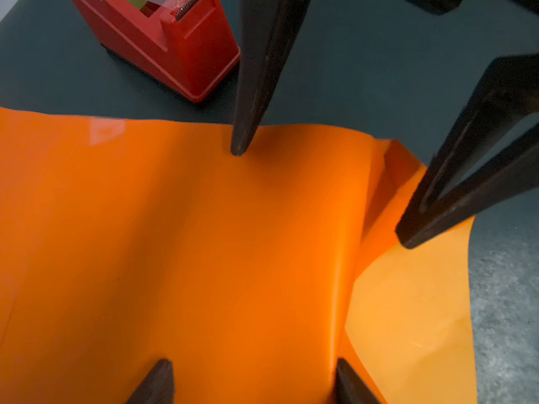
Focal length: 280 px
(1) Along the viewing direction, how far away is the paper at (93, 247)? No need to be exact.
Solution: 5 inches
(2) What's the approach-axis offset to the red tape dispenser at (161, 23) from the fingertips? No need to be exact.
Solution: 6 inches
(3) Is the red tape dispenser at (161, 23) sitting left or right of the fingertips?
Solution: Left
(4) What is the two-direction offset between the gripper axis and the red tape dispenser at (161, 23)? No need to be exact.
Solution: 2 inches left and 4 inches up
